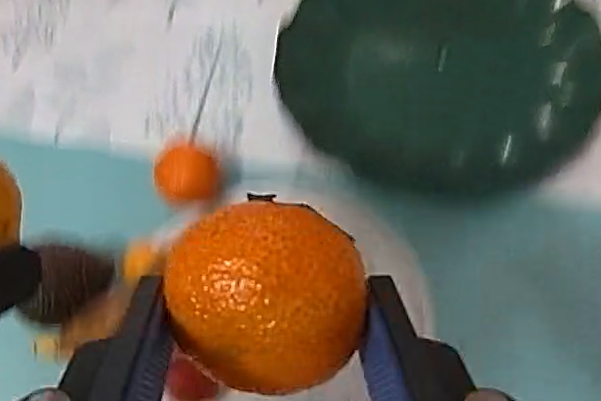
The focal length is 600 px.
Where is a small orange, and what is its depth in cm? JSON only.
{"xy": [263, 295], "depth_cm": 9.8}
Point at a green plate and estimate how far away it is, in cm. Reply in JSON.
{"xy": [444, 75], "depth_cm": 40.9}
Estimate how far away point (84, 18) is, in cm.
56.5
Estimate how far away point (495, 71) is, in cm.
39.9
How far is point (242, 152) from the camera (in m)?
0.425
